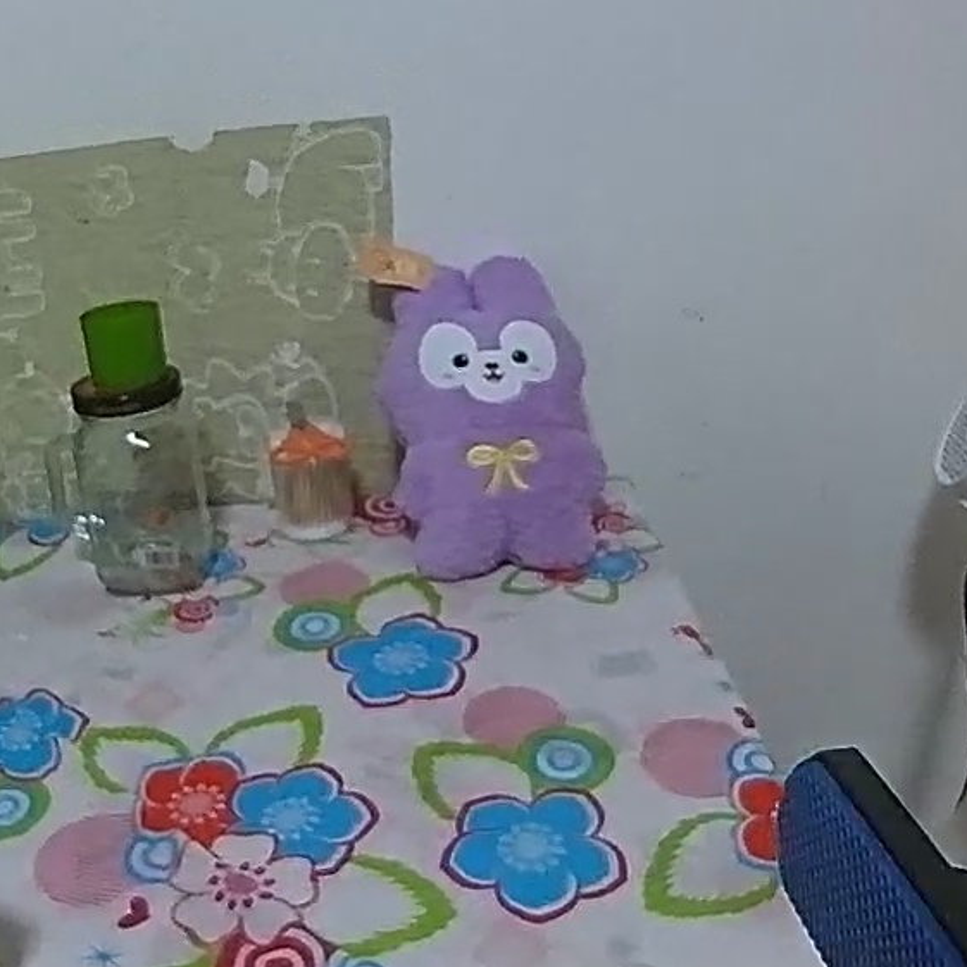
> Any idea how wide the purple plush bunny is, in centimeters? Roughly is fine.
12
> Give me the depth of the purple plush bunny. [centimeters] Roughly is fine.
69
